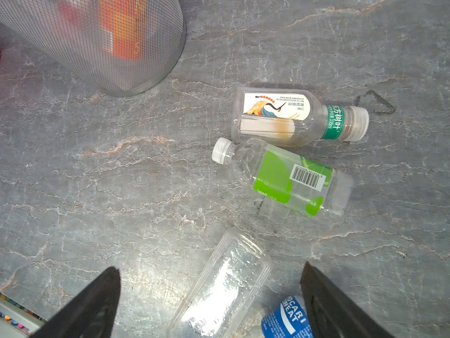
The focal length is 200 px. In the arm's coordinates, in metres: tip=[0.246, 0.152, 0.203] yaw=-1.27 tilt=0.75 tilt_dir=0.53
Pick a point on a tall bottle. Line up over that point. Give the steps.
Tall bottle: pixel (306, 186)
Spot straight below the gripper: (233, 245)
Error right in the image ≈ 0.080 m
Error up in the image ≈ 0.057 m
Image right, in the arm's axes = (cos(yaw), sin(yaw)) = (cos(-1.27), sin(-1.27)) = (0.296, -0.955)
Image up, in the arm's axes = (-sin(yaw), cos(yaw)) = (0.955, 0.296)
Move = error right × image right + error up × image up = 0.080 × (0.296, -0.955) + 0.057 × (0.955, 0.296) = (0.078, -0.060) m
Goal = tip + move = (0.246, 0.152) + (0.078, -0.060) = (0.324, 0.092) m
Distance to move = √(0.078² + (-0.060)²) = 0.098 m
Lined up to begin with (within 0.02 m)? 0.098 ≥ 0.02, so no
